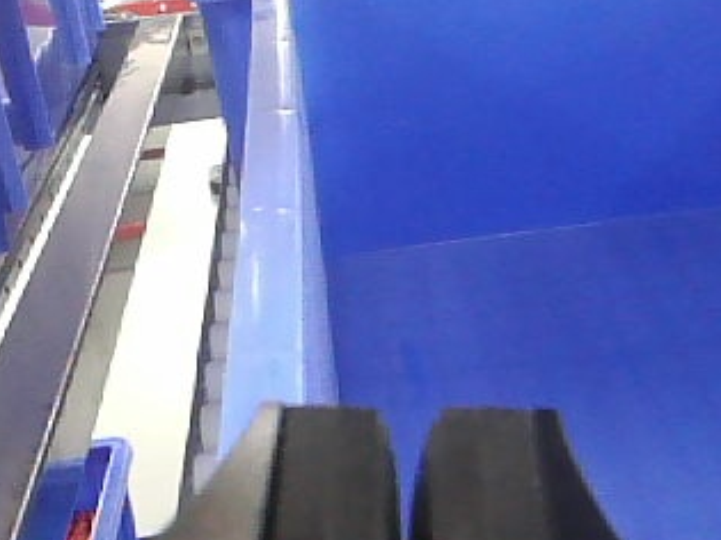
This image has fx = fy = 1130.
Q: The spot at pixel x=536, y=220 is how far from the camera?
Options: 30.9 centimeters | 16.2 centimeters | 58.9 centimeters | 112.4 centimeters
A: 58.9 centimeters
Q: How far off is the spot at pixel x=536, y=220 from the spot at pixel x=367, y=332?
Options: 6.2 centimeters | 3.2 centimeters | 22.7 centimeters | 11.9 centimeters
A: 11.9 centimeters
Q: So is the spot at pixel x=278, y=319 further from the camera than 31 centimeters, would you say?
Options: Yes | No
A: No
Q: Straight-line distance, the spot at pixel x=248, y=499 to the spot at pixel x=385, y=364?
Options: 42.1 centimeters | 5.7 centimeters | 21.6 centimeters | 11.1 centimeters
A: 42.1 centimeters
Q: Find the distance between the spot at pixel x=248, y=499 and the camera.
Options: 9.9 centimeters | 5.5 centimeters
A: 9.9 centimeters
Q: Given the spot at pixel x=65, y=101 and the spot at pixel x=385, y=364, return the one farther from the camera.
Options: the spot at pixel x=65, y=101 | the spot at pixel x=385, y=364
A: the spot at pixel x=65, y=101
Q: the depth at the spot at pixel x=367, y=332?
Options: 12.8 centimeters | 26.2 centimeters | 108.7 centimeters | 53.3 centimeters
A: 53.3 centimeters
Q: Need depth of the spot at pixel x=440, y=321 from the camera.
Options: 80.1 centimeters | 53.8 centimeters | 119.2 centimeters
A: 53.8 centimeters
